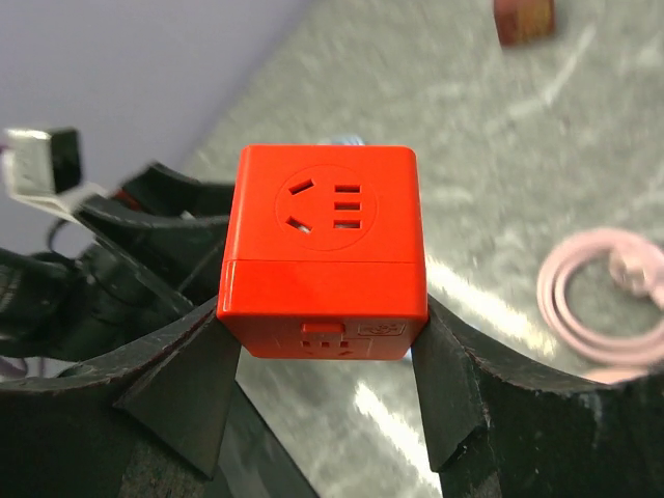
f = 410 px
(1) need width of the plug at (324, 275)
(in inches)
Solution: About 2.2 inches across.
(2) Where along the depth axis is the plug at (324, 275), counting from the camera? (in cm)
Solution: Roughly 11.4 centimeters.
